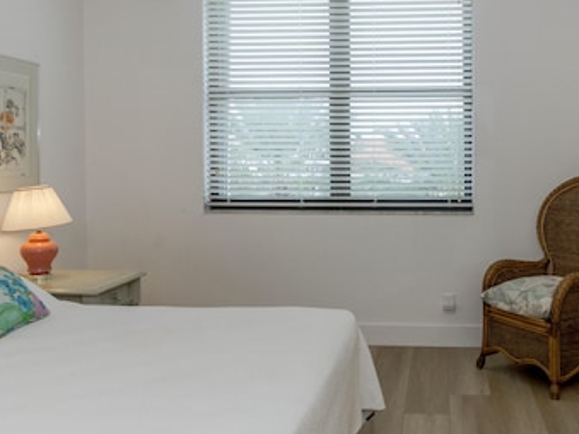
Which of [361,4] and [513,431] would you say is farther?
[361,4]

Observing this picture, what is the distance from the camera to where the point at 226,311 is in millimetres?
3470

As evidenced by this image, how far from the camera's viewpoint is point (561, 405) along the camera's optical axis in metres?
4.04

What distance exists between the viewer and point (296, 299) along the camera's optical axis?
5.41 meters

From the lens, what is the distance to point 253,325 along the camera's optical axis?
3194mm

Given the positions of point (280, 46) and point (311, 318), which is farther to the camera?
point (280, 46)

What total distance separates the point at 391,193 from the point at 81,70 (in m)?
2.24

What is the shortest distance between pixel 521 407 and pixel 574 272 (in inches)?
36.2

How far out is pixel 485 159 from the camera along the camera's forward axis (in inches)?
204

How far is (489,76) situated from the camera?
5.18 meters

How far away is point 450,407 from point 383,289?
1.42 m

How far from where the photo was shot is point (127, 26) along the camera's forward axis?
5452 mm

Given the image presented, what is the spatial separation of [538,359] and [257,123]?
2.35 m

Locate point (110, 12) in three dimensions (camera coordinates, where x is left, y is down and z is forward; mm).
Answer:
(1205, -1371, 5464)

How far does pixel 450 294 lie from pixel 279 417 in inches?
132

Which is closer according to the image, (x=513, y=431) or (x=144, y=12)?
(x=513, y=431)

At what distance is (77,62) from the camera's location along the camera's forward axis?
540cm

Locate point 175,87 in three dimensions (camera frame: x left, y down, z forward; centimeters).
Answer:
(76, -86, 542)

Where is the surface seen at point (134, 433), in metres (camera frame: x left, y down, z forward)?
(0.38, 0.52, 1.96)

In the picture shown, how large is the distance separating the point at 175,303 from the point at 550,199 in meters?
2.53

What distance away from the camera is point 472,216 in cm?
522
